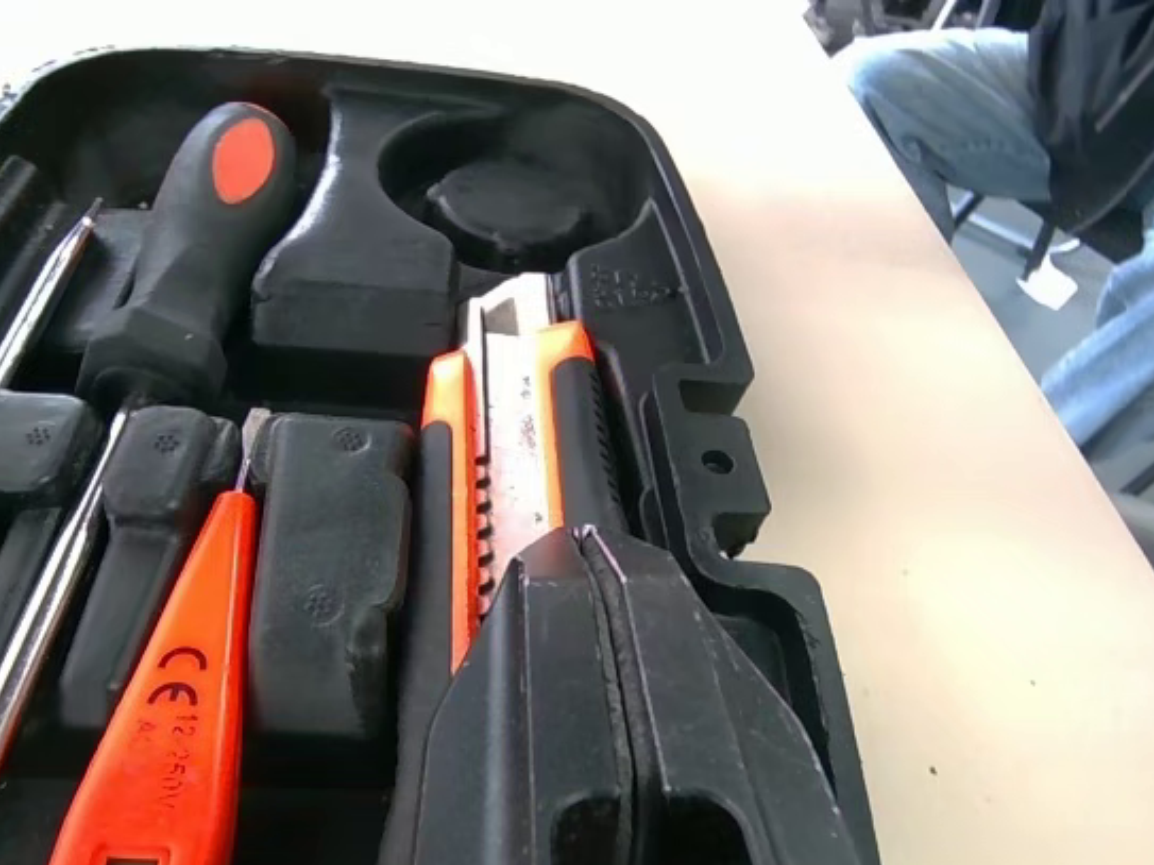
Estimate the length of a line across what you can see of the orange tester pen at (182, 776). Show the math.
True size: about 1.6 cm
Edges: (98, 748), (237, 795)
Size in pixels = sqrt((237 - 98)^2 + (795 - 748)^2) = 147 px
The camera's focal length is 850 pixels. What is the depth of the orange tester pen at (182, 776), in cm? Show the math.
Depth = focal length * true size / size in pixels = 850 * 1.6 / 147 = 9.3 cm
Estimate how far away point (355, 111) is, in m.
0.19
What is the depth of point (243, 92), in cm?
19.8
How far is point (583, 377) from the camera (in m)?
0.14
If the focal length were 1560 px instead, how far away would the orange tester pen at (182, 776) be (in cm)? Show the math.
Depth = focal length * true size / size in pixels = 1560 * 1.6 / 147 = 17.0 cm
